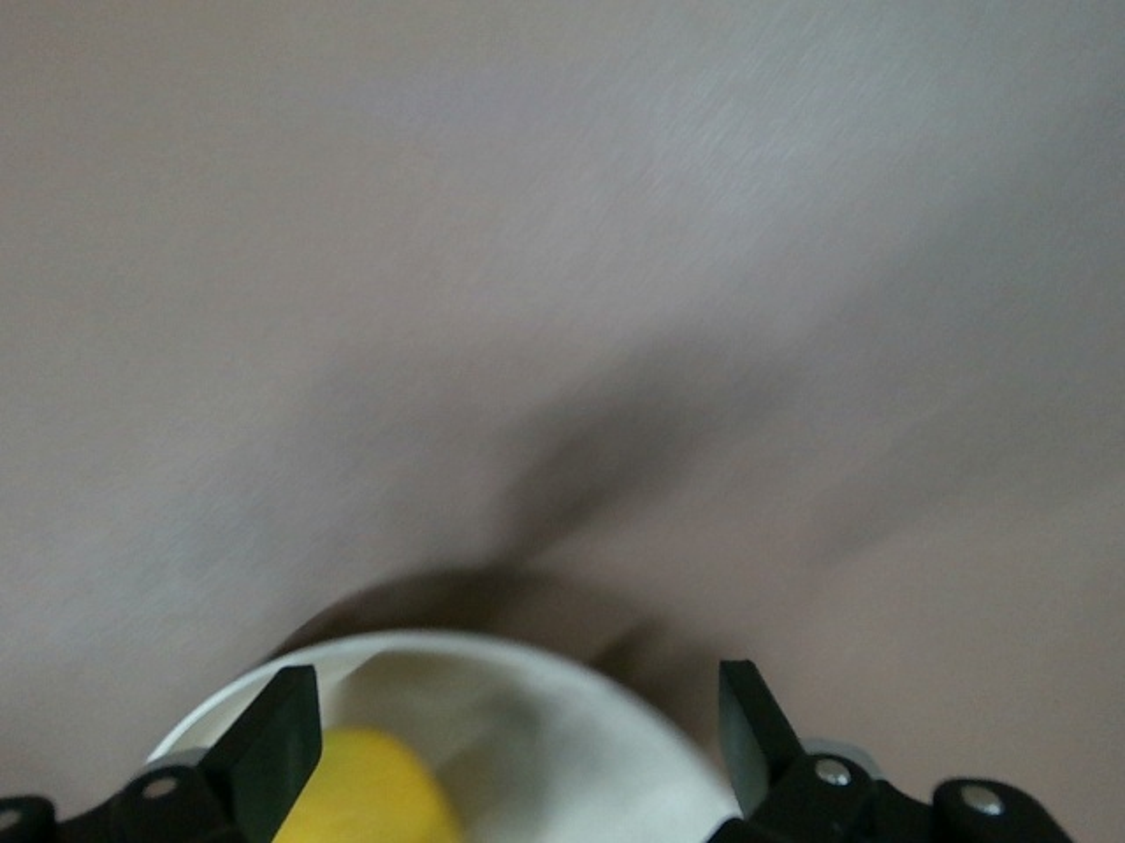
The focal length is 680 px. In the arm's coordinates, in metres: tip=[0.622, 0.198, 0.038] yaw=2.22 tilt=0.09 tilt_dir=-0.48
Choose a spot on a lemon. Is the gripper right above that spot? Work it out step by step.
Lemon: at (373, 791)
Where the gripper would land: (539, 604)
Error right in the image ≈ -0.042 m
Error up in the image ≈ -0.040 m
Image right, in the arm's axes = (cos(yaw), sin(yaw)) = (cos(2.22), sin(2.22)) = (-0.605, 0.797)
Image up, in the arm's axes = (-sin(yaw), cos(yaw)) = (-0.797, -0.605)
Move = error right · image right + error up · image up = -0.042 · (-0.605, 0.797) + (-0.040) · (-0.797, -0.605) = (0.057, -0.009) m
Target = tip + move = (0.622, 0.198) + (0.057, -0.009) = (0.679, 0.189) m
Length of the move = √(0.057² + (-0.009)²) = 0.058 m
Lined up (within 0.02 m)? 0.058 ≥ 0.02, so no
